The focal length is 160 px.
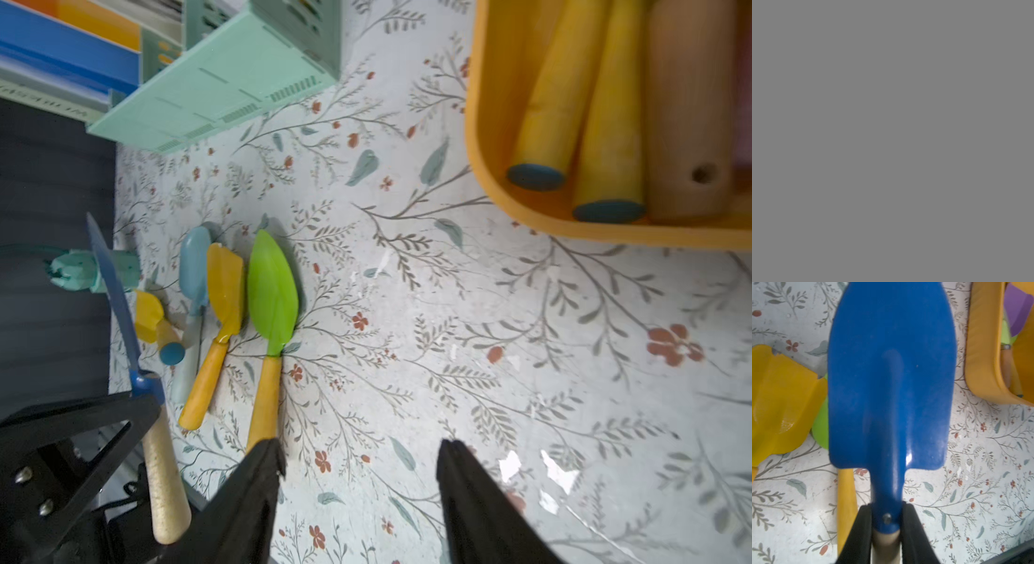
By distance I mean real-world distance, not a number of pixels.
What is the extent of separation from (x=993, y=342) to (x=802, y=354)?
0.850 feet

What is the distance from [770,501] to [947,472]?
0.808 feet

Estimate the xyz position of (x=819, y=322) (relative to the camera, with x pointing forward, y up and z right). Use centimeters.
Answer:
(17.4, 10.7, -8.4)

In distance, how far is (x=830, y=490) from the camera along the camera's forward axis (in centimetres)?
17.8

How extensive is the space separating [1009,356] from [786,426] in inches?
14.02

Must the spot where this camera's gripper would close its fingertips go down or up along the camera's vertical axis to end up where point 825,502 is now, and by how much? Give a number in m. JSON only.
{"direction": "down", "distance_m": 0.034}

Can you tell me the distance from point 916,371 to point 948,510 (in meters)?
0.265

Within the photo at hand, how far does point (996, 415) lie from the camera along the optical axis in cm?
34.7

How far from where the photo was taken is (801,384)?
0.154m

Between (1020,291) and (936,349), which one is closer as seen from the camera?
(936,349)

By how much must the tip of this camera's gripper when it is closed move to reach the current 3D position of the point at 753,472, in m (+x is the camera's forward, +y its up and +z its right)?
(0.042, 0.008, -0.123)

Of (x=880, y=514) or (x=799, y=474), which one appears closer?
(x=880, y=514)

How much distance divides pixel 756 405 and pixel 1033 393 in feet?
1.414

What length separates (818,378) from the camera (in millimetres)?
157

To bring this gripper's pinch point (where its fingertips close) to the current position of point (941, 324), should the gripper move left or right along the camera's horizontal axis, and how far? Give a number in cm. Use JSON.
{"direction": "right", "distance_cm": 2.9}

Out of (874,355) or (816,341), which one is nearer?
(874,355)

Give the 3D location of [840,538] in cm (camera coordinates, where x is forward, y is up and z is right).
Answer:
(16.2, -11.3, -5.5)

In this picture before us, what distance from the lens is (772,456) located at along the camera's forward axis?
0.152 m

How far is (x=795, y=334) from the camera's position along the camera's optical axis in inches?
6.42

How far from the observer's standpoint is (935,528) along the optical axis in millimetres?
257

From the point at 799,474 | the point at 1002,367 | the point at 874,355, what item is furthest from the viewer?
the point at 1002,367

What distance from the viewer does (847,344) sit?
0.070 m

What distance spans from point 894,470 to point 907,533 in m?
0.026

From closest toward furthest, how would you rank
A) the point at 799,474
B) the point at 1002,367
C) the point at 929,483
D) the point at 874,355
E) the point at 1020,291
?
the point at 874,355 → the point at 799,474 → the point at 929,483 → the point at 1002,367 → the point at 1020,291

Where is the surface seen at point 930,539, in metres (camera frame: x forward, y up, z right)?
(0.252, -0.171, 0.058)

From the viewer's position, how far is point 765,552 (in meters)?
0.147

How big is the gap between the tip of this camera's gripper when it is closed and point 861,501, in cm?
11.6
